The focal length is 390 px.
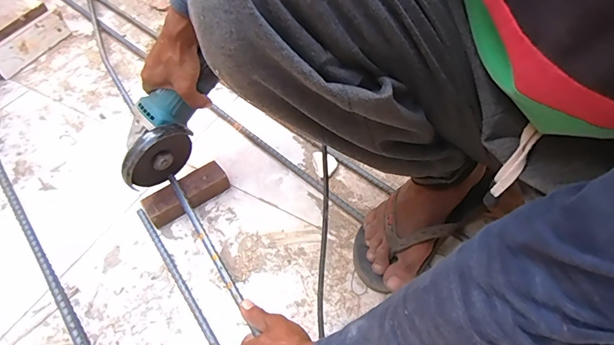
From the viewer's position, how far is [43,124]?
28.76 inches

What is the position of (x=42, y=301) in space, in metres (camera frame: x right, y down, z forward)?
(-0.357, 0.174, 0.520)

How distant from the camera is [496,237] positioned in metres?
0.24

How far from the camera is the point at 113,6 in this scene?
3.254 feet

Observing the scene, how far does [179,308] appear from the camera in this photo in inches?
19.97

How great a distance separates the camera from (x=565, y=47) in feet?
0.69

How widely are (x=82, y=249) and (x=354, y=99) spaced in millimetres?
498

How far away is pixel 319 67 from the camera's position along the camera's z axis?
0.26 meters

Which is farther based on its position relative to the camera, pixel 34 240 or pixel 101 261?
pixel 101 261

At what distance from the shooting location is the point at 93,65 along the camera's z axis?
84.3cm

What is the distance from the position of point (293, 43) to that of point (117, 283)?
0.44 metres

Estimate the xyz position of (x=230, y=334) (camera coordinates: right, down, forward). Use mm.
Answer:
(-95, 200, 484)

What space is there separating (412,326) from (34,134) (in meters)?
0.75

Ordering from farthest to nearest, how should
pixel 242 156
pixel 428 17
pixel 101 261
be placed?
1. pixel 242 156
2. pixel 101 261
3. pixel 428 17

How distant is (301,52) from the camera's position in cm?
25.4

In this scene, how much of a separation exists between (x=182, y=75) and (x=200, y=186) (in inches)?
6.65

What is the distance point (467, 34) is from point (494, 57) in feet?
0.14

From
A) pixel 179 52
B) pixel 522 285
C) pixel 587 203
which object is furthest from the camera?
pixel 179 52

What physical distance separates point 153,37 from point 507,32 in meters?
0.84

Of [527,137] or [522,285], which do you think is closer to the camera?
[522,285]

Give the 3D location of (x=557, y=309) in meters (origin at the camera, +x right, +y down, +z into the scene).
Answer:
(0.121, 0.066, 0.194)

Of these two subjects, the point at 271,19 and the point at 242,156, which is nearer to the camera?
the point at 271,19

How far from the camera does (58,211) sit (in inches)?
24.06
